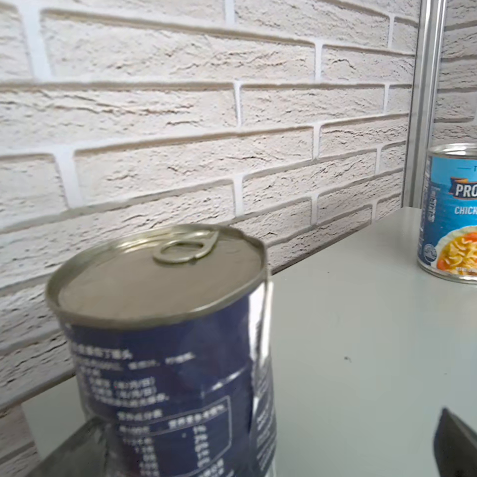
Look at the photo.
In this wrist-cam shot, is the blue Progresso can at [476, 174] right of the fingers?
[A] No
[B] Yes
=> [B]
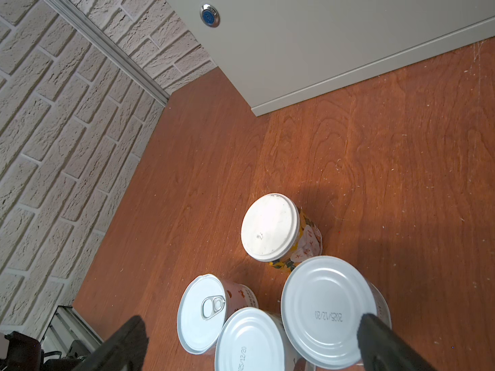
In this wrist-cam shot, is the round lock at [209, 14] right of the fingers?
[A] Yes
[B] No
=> [B]
